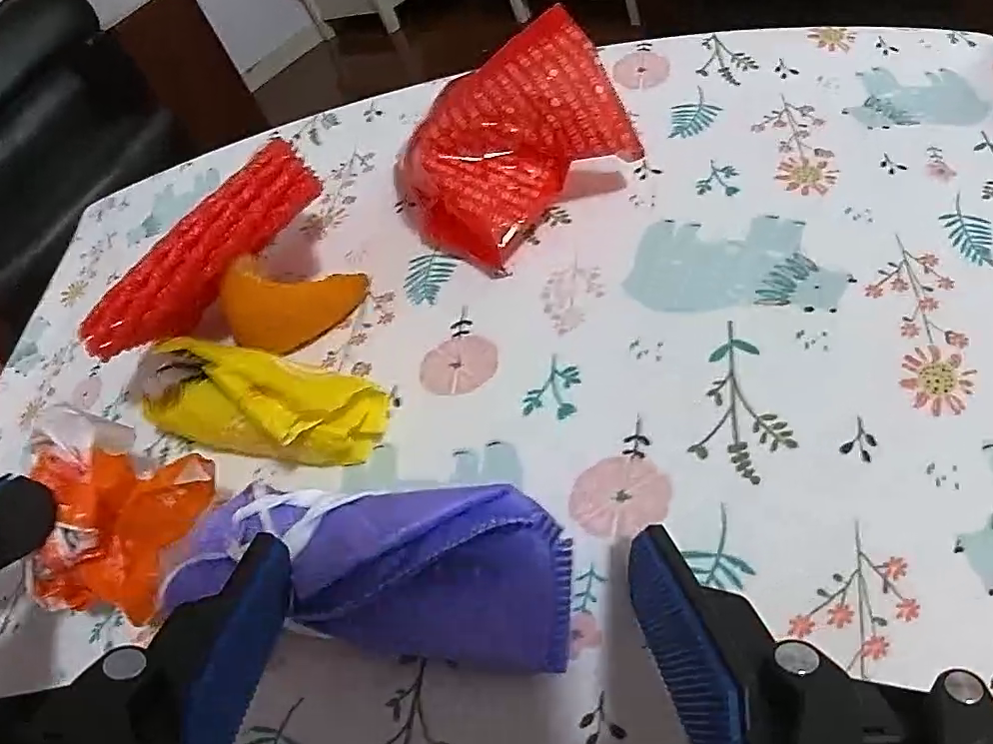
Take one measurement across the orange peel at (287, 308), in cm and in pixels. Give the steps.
Real size: about 4.4 cm
Opposite edges: (216, 297), (348, 318)
Apparent size = sqrt((348 - 216)^2 + (318 - 297)^2) = 134 px
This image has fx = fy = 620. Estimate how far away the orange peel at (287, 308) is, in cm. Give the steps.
Distance = focal length * real size / apparent size = 620 * 4.4 / 134 = 20.4 cm
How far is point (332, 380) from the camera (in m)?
0.157
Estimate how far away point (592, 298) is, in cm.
16.9
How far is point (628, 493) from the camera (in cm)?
13.3
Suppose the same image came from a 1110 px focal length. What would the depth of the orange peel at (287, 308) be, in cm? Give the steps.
Distance = focal length * real size / apparent size = 1110 * 4.4 / 134 = 36.4 cm
